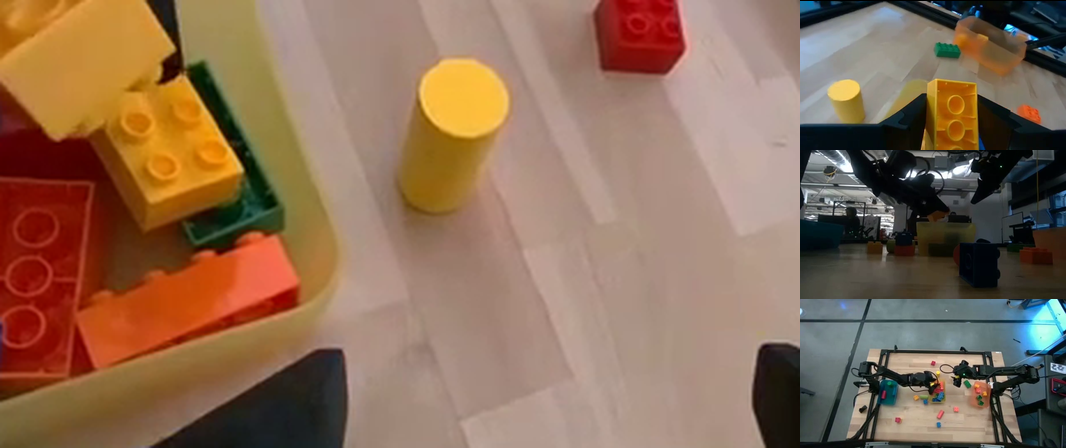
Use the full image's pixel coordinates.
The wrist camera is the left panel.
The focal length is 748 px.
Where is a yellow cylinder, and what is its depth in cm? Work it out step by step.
Position in the image: (451, 132)
Edges: (406, 124), (494, 146)
Apparent span = sqrt((494 - 406)^2 + (146 - 124)^2) = 91 px
Actual span ≈ 3.0 cm
Distance = focal length * actual span / apparent span = 748 * 3.0 / 91 = 24.7 cm
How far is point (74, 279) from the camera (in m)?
0.230
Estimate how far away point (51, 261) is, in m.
0.233
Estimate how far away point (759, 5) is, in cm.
36.2
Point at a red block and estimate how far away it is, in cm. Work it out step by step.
Position in the image: (635, 24)
Edges: (595, 26), (684, 33)
Apparent span = sqrt((684 - 595)^2 + (33 - 26)^2) = 89 px
Actual span ≈ 3.8 cm
Distance = focal length * actual span / apparent span = 748 * 3.8 / 89 = 31.9 cm
